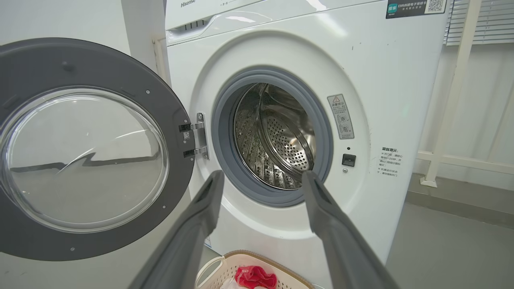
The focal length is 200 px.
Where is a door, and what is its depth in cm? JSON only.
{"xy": [176, 100], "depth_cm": 50.4}
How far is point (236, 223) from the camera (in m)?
0.59
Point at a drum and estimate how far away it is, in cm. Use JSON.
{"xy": [277, 137], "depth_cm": 72.3}
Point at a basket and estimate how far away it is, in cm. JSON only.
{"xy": [241, 261], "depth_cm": 57.5}
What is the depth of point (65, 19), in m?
1.02
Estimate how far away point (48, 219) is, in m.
0.38
